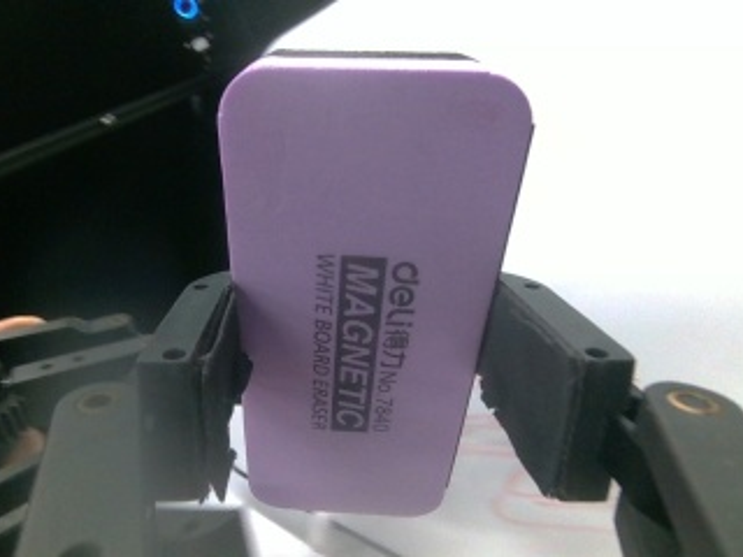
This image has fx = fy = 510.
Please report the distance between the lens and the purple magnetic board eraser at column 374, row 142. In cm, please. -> 7.8 centimetres
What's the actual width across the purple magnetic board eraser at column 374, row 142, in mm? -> 44 millimetres
